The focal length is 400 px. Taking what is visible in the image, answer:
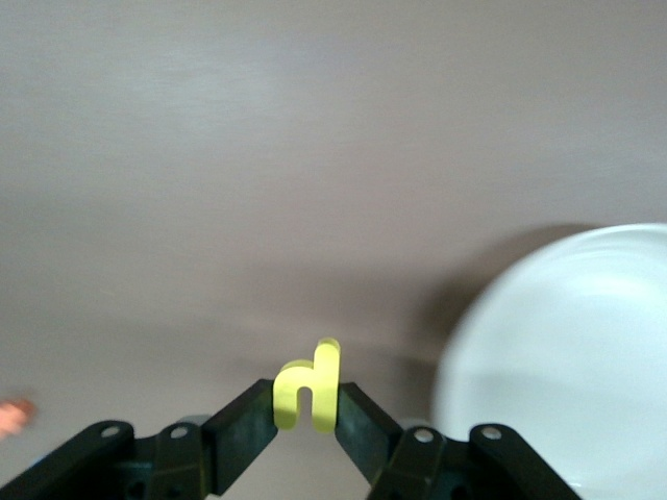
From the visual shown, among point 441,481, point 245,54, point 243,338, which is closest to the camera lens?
point 441,481

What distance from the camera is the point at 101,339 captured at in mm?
234

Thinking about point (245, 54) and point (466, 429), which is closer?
point (245, 54)

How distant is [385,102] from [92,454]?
0.648 feet

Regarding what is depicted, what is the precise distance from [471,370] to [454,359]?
0.015m

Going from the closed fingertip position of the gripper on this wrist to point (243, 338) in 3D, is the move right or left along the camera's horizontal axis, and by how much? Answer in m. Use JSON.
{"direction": "left", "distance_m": 0.043}

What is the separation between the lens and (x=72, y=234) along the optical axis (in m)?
0.226

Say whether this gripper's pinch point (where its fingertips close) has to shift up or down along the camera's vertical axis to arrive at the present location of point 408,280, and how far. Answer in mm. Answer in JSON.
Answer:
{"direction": "up", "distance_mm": 43}

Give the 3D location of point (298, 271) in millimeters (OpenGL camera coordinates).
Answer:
(-21, -11, -231)

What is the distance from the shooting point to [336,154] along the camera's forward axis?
22.2 cm

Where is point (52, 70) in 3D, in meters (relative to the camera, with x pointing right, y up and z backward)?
(-0.151, 0.097, -0.213)

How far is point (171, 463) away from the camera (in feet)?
0.318

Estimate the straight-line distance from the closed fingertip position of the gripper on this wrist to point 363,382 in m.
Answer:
0.083

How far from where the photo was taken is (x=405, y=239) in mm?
228

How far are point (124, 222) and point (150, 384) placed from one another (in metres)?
0.097

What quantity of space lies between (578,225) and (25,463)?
1.176ft

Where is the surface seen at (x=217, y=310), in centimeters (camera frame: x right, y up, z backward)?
(-6.9, -3.4, -23.3)

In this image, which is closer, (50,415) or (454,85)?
(454,85)

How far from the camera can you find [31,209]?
223 mm

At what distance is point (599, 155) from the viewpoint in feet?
0.732

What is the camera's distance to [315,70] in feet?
0.706

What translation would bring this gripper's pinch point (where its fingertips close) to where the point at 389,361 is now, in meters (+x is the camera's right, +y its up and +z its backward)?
(0.042, -0.005, -0.074)

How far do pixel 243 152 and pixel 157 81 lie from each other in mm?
58

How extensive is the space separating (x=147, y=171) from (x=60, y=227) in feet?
0.195

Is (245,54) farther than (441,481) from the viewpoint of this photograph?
Yes

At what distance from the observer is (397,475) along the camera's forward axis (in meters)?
0.092

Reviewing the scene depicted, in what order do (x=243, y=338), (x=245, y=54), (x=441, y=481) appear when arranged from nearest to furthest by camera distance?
(x=441, y=481) < (x=245, y=54) < (x=243, y=338)
